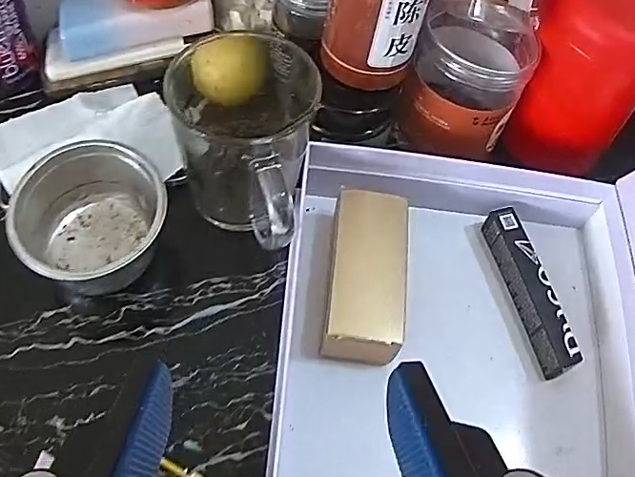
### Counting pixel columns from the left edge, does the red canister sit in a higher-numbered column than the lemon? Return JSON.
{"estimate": "yes"}

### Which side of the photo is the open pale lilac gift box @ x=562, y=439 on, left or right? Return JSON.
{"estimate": "right"}

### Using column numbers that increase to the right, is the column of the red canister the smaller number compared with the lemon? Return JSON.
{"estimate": "no"}

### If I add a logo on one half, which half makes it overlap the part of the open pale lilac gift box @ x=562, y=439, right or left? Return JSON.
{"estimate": "right"}

